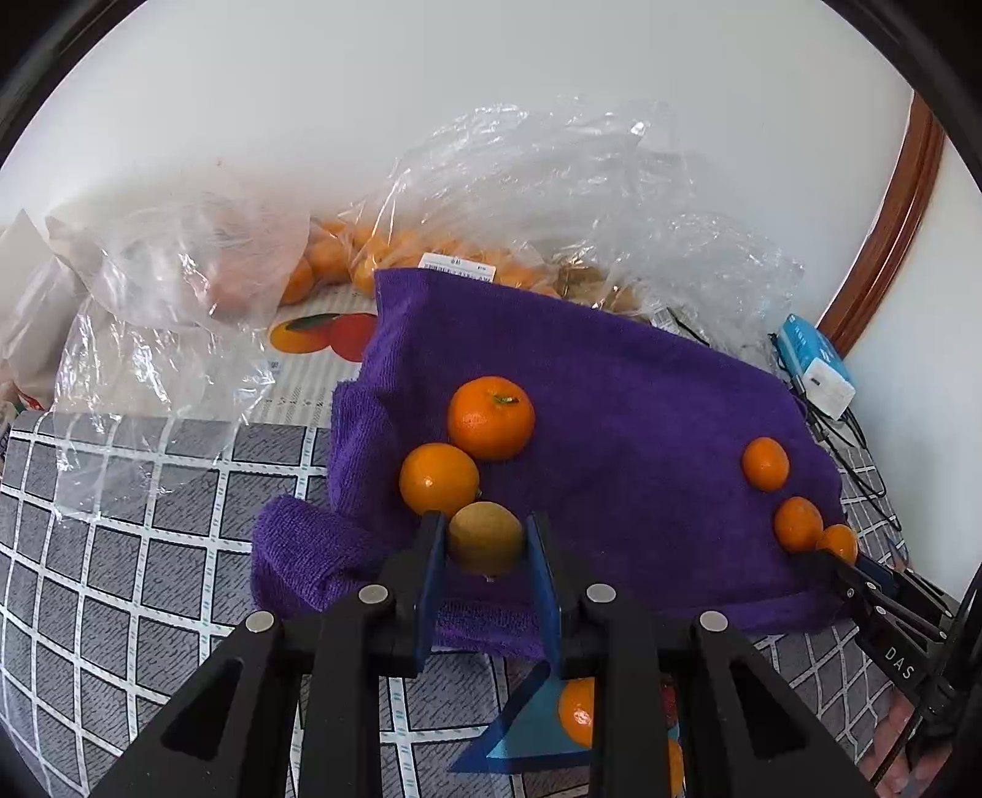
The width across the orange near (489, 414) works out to 1.6 inches.
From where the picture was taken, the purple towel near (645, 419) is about 9.3 inches away.
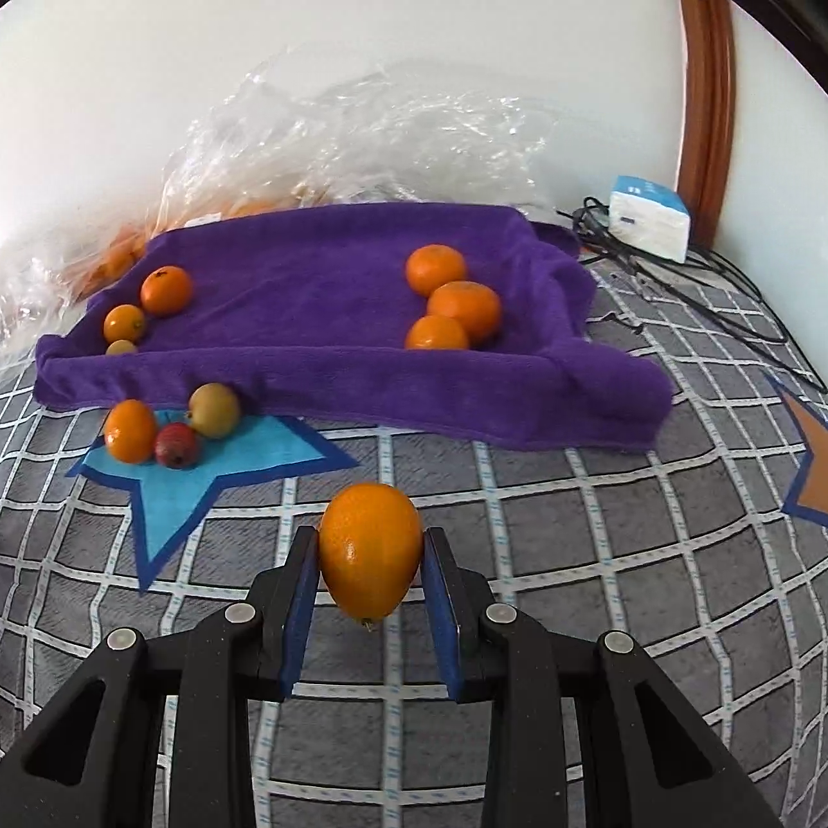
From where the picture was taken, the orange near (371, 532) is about 4.0 inches away.
